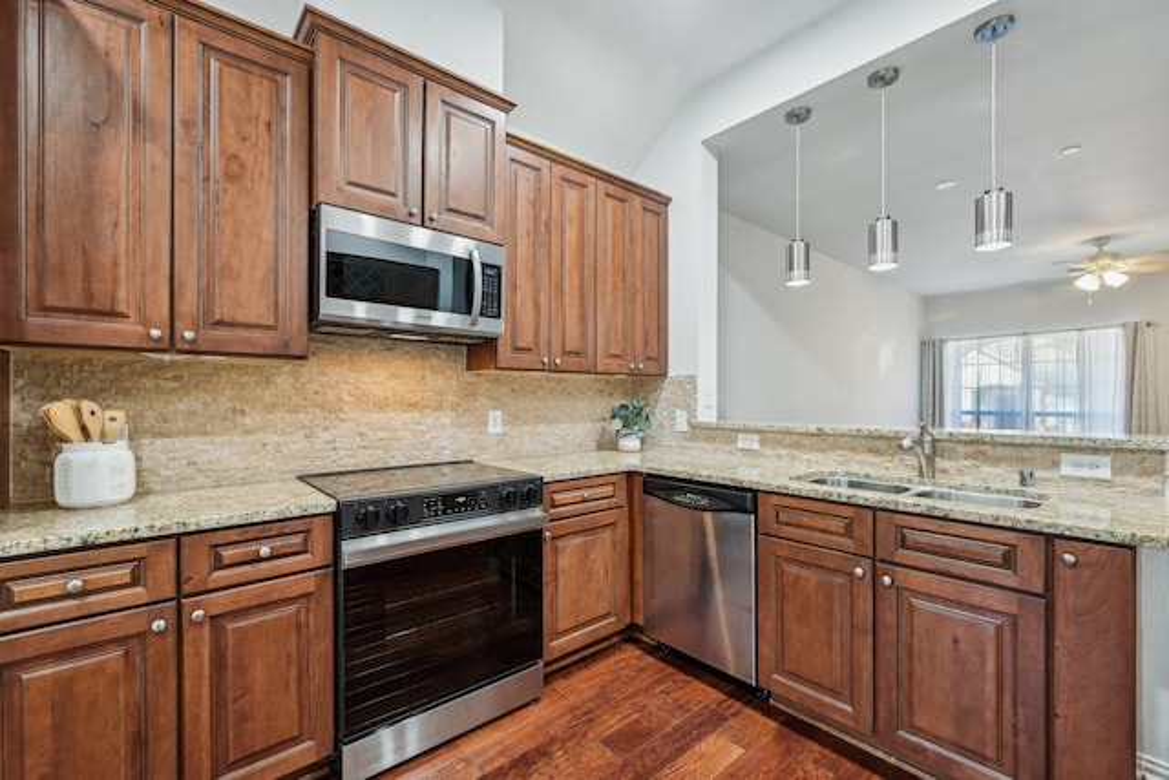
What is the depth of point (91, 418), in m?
1.551
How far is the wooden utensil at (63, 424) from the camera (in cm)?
150.1
